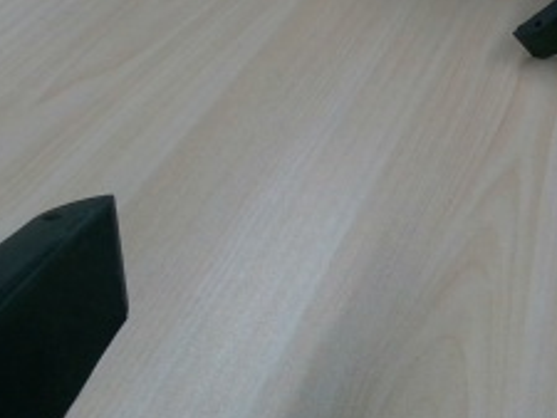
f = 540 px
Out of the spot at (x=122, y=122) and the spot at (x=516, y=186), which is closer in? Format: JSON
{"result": "spot at (x=516, y=186)"}

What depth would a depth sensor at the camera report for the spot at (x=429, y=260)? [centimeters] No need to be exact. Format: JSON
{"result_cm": 19}

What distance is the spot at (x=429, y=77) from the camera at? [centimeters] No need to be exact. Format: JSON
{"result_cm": 24}

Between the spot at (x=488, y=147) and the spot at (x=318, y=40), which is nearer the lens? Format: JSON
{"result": "spot at (x=488, y=147)"}

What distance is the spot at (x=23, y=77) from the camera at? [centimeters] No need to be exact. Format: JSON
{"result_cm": 25}

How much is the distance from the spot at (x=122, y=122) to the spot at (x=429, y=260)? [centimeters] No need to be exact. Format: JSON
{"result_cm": 14}

